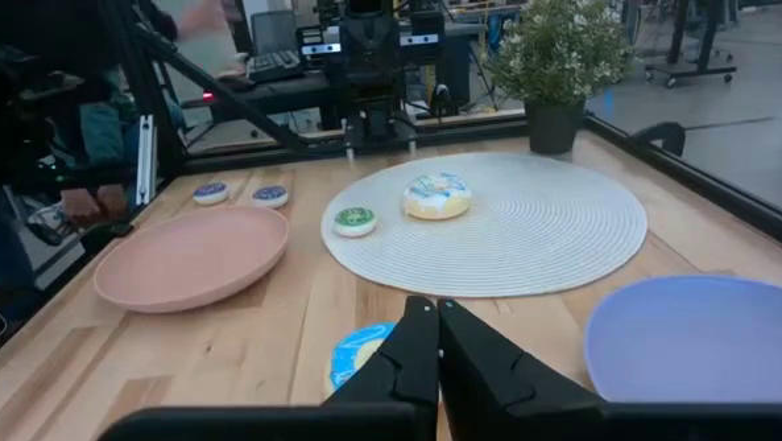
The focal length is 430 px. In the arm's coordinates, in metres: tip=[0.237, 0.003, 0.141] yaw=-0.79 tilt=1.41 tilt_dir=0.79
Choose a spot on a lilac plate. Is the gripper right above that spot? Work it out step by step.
Lilac plate: at (702, 338)
Where the gripper would land: below the image
Offset right in the image ≈ 0.200 m
Offset up in the image ≈ 0.141 m
Image right, in the arm's axes = (cos(yaw), sin(yaw)) = (cos(-0.79), sin(-0.79)) = (0.704, -0.710)
Image up, in the arm's axes = (-sin(yaw), cos(yaw)) = (0.710, 0.704)
Move = offset right × image right + offset up × image up = 0.200 × (0.704, -0.710) + 0.141 × (0.710, 0.704) = (0.241, -0.043) m
Goal = tip + move = (0.237, 0.003) + (0.241, -0.043) = (0.478, -0.040) m
Length of the move = √(0.241² + (-0.043)²) = 0.245 m
Lined up (within 0.02 m)? 0.245 ≥ 0.02, so no
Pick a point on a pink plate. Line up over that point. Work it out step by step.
Pink plate: at (189, 262)
Where the gripper would land: below the image
Offset right in the image ≈ -0.244 m
Offset up in the image ≈ 0.312 m
Image right, in the arm's axes = (cos(yaw), sin(yaw)) = (cos(-0.79), sin(-0.79)) = (0.704, -0.710)
Image up, in the arm's axes = (-sin(yaw), cos(yaw)) = (0.710, 0.704)
Move = offset right × image right + offset up × image up = -0.244 × (0.704, -0.710) + 0.312 × (0.710, 0.704) = (0.050, 0.393) m
Goal = tip + move = (0.237, 0.003) + (0.050, 0.393) = (0.287, 0.396) m
Length of the move = √(0.050² + 0.393²) = 0.396 m
Lined up already (within 0.02 m)? 0.396 ≥ 0.02, so no
